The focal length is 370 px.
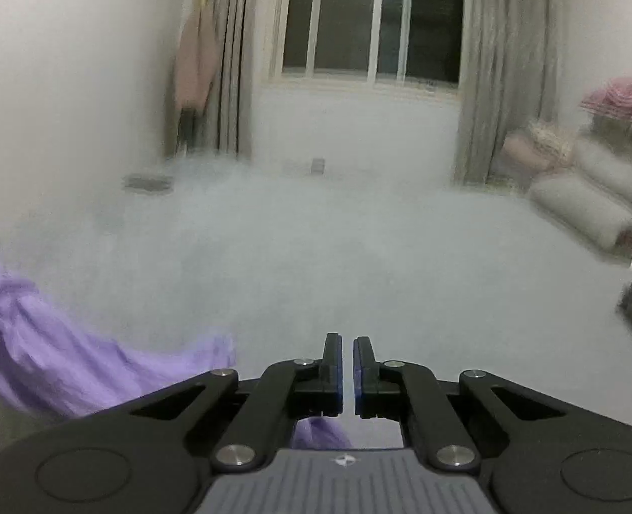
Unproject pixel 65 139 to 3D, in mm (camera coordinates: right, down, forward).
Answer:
(-1216, -556, 1435)

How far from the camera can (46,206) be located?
1377mm

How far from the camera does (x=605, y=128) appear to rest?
2.967ft

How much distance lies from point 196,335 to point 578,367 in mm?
421

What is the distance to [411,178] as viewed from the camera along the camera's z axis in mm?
2550

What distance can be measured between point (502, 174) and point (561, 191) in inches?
48.95

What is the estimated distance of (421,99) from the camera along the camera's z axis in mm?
2358

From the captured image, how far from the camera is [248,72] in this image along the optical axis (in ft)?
7.556

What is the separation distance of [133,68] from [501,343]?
7.707 ft

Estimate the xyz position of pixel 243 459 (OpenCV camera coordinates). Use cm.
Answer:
(-1.3, 3.4, 5.5)

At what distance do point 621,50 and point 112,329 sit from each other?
2.479 m

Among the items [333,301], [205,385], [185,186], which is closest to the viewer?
[205,385]

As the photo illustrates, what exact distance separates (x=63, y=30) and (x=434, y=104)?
7.611 feet

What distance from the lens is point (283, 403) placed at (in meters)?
0.077

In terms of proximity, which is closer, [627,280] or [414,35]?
[627,280]

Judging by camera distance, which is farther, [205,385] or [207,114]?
[207,114]

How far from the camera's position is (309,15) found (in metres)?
2.338

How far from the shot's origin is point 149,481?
4.7cm

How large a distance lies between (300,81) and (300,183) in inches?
60.58

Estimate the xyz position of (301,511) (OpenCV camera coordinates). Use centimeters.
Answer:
(-0.3, 3.6, 4.4)

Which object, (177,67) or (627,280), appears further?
(177,67)

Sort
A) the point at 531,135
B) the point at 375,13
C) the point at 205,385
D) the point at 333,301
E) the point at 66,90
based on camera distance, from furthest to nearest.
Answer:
the point at 375,13 > the point at 531,135 > the point at 66,90 > the point at 333,301 > the point at 205,385

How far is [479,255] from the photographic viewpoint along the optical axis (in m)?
0.669
